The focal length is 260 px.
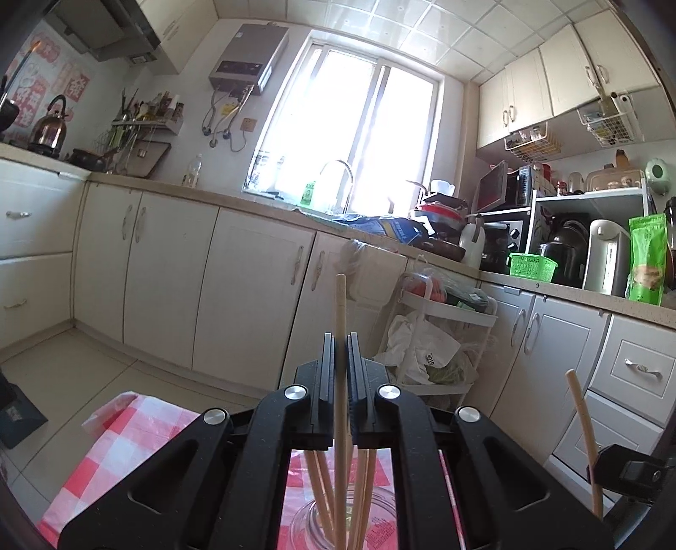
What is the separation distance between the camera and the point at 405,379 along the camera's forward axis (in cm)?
78.0

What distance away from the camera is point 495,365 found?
2.673 ft

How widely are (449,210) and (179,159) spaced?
1.580 meters

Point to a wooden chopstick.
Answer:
(340, 305)

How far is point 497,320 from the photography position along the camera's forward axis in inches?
34.28

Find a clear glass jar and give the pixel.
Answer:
[307,524]

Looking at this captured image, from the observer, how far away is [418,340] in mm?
796

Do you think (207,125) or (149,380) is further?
(207,125)

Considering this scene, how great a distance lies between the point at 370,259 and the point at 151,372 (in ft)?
3.324

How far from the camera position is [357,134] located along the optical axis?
1540 millimetres

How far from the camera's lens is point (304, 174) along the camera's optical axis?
1.499m

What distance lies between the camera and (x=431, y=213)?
4.158 feet

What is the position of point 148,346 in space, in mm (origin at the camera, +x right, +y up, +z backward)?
(-805, -305, -871)

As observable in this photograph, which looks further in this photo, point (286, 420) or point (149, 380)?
point (149, 380)

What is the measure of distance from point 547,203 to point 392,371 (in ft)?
3.489

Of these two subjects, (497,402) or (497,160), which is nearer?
(497,402)

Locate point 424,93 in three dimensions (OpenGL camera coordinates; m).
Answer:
(0.687, 1.419, -1.584)

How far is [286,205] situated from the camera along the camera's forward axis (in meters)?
1.433

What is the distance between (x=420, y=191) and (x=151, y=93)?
1.978m
